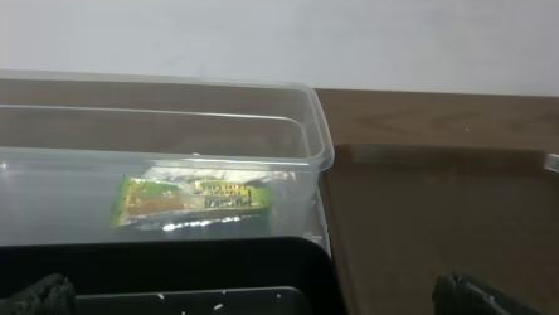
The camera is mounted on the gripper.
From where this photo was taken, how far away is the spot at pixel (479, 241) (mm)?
357 millimetres.

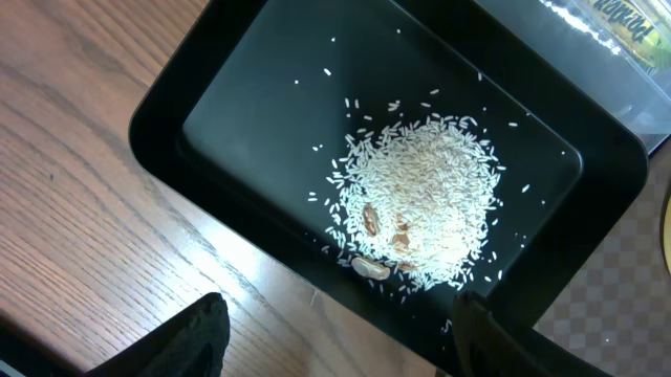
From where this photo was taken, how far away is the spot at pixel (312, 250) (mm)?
239 millimetres.

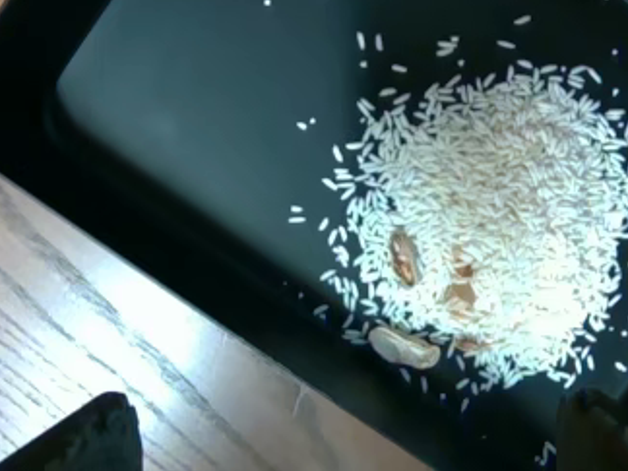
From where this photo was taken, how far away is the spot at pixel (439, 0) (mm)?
223 millimetres.

